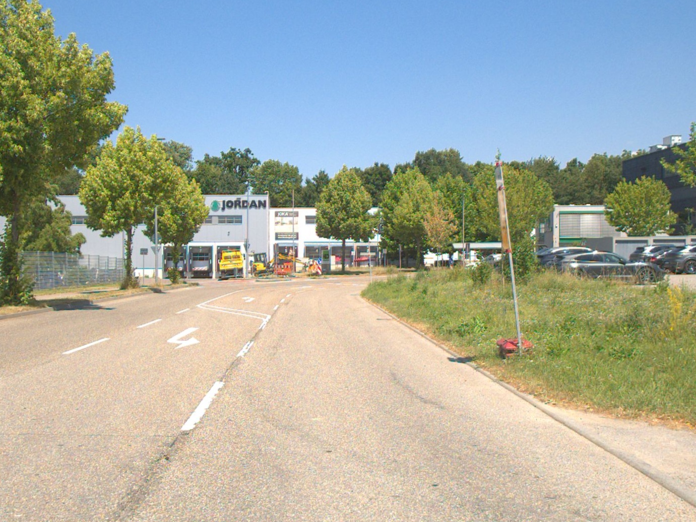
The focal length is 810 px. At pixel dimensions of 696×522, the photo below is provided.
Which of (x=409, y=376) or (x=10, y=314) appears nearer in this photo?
(x=409, y=376)

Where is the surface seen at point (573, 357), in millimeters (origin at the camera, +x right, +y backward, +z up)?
(3186, -11621, -1304)

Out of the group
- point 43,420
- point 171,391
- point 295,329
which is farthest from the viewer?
point 295,329

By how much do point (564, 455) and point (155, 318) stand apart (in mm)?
17883

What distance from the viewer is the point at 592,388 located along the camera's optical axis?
9.41m

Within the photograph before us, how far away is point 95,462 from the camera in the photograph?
20.4ft

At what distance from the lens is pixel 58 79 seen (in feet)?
74.4

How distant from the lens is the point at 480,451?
6.83 m

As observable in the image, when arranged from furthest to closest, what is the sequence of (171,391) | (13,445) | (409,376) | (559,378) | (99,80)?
1. (99,80)
2. (409,376)
3. (559,378)
4. (171,391)
5. (13,445)

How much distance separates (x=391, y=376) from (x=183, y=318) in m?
12.9

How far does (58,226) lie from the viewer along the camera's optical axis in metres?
69.6

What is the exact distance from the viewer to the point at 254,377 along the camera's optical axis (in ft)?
36.2

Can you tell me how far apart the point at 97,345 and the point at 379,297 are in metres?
20.6

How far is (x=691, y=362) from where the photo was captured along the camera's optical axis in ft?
34.1

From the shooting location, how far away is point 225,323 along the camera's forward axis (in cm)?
2145

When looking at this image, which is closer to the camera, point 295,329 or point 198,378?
point 198,378

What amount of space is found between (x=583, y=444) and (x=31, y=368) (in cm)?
795

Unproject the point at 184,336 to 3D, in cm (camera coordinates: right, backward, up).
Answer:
(-352, -1734, -154)

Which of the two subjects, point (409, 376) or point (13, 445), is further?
point (409, 376)

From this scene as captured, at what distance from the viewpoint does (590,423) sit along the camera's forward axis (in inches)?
315

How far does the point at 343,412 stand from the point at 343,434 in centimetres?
106

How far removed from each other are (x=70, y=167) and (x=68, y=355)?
1400 centimetres

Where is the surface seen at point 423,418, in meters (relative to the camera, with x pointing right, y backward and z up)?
(0.75, -8.22, -1.51)
